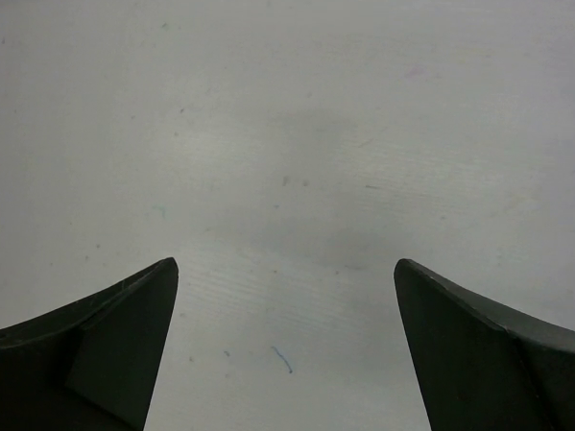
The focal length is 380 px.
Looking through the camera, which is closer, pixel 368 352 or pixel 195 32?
pixel 368 352

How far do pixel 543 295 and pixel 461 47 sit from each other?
0.566 feet

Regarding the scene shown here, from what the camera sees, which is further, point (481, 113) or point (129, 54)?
point (129, 54)

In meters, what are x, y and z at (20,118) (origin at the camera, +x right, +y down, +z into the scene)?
(-0.235, -0.085, 0.331)

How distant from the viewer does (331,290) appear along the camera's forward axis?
273 millimetres

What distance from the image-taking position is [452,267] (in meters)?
0.26

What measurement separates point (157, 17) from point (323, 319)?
0.27 metres

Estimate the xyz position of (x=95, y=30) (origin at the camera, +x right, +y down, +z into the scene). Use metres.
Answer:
(-0.159, -0.153, 0.313)

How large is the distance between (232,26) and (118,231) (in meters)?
0.19

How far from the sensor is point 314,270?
0.904ft

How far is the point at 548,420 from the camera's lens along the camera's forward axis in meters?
0.06

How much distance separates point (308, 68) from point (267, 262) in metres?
0.14

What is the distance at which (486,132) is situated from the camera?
0.818 ft

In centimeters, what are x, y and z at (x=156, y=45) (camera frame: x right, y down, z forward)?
(-10.4, -13.5, 30.1)

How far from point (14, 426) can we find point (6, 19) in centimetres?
39.3

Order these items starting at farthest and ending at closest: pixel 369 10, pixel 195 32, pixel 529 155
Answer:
1. pixel 195 32
2. pixel 369 10
3. pixel 529 155

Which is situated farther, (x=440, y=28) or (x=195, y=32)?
(x=195, y=32)

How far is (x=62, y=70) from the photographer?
321mm

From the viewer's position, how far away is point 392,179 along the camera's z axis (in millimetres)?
263

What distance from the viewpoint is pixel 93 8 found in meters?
0.31

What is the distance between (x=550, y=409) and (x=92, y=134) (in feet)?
1.12

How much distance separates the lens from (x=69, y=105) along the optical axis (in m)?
0.32

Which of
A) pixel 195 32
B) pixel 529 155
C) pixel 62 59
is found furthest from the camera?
pixel 62 59
